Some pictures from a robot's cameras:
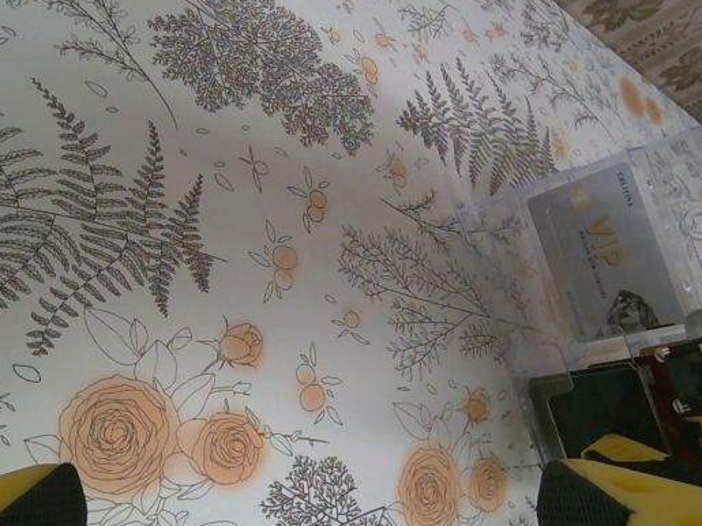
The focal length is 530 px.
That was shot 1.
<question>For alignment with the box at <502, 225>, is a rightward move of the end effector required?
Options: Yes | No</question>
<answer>Yes</answer>
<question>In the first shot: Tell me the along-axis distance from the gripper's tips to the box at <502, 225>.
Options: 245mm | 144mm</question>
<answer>245mm</answer>
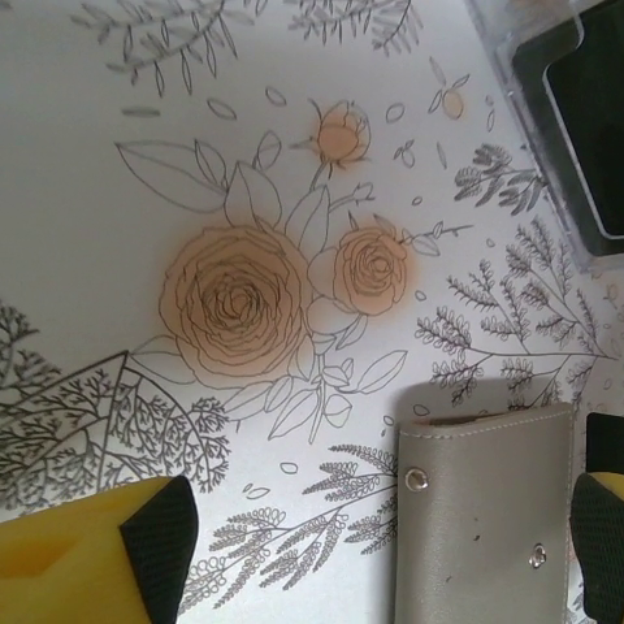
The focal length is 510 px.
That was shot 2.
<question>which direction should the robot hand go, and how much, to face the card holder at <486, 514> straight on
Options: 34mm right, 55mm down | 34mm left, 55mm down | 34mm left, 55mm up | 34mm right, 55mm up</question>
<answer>34mm right, 55mm down</answer>
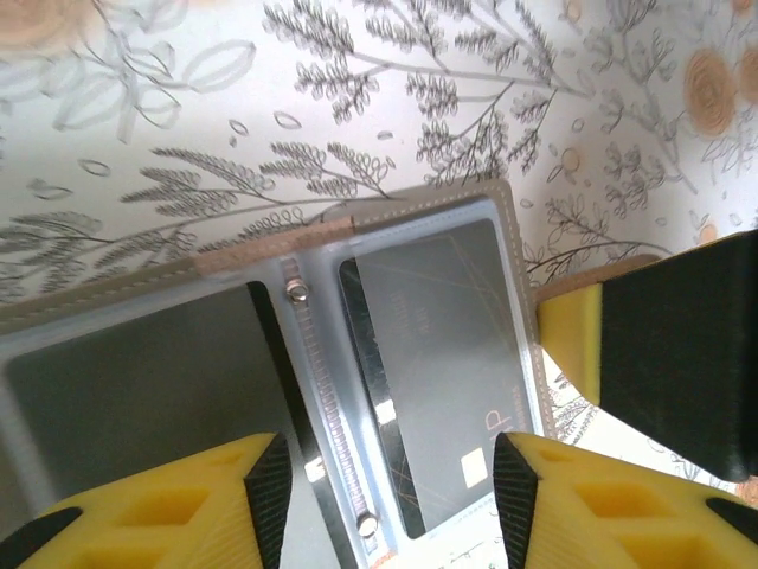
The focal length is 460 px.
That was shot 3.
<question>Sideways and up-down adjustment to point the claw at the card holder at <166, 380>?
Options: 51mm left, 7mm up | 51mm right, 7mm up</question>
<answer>51mm left, 7mm up</answer>
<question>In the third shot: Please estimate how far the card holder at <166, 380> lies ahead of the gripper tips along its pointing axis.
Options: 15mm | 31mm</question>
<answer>15mm</answer>
